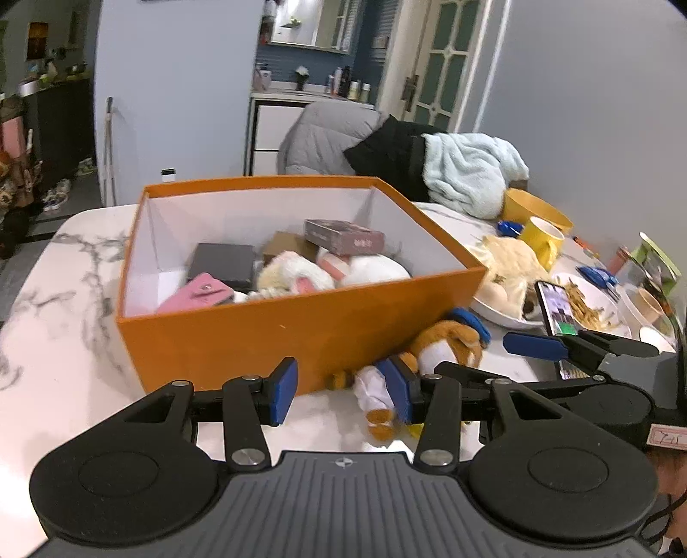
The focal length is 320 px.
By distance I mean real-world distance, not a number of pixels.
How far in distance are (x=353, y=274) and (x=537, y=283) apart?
24.9 cm

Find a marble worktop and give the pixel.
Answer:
(64, 274)

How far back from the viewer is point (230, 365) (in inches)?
8.09

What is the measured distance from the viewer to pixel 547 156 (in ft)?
2.821

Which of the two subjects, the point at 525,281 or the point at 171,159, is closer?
the point at 525,281

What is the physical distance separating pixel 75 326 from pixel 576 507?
0.406m

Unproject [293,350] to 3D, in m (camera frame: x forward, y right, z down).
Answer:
(0.222, -0.036, 0.043)

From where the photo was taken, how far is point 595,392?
11.2 cm

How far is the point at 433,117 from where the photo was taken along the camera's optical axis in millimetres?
1554

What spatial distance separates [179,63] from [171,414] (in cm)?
184.1

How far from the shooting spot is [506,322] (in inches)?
14.00

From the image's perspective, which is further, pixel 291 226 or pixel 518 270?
pixel 518 270

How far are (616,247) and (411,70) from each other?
63.51 inches

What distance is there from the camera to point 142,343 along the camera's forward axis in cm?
16.3

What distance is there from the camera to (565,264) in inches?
24.92

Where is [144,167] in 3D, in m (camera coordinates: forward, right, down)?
(1.490, -1.147, -0.695)

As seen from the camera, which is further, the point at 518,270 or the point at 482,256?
the point at 518,270

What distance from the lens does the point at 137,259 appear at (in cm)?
22.4
